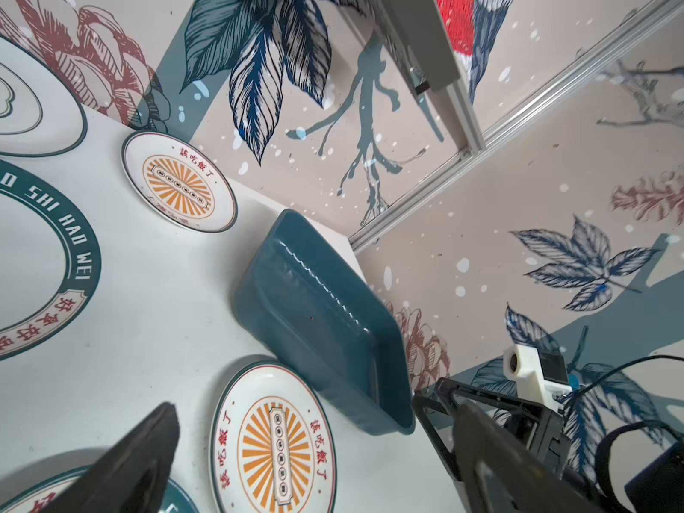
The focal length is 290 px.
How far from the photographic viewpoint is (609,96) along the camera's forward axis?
2.153 ft

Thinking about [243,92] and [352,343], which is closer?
[243,92]

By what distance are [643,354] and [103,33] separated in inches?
37.10

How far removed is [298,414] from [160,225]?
0.29 meters

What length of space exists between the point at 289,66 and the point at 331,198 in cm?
33.2

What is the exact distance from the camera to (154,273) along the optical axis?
31.5 centimetres

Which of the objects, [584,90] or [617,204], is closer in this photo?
[617,204]

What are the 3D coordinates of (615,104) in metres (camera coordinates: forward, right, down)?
(0.647, 0.560, -0.294)

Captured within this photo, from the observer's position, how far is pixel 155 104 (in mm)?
409

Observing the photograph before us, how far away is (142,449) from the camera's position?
0.07 metres

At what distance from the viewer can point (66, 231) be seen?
252 mm

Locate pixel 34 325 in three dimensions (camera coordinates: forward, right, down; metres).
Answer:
(0.200, -0.237, 0.050)

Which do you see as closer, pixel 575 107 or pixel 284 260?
pixel 284 260

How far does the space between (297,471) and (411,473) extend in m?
0.28

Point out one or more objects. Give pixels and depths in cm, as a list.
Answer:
- plastic bin (319, 320): 52.4 cm

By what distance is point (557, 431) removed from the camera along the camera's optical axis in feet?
0.80

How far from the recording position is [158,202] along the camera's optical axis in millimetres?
361

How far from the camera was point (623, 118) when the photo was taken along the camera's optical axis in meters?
0.64
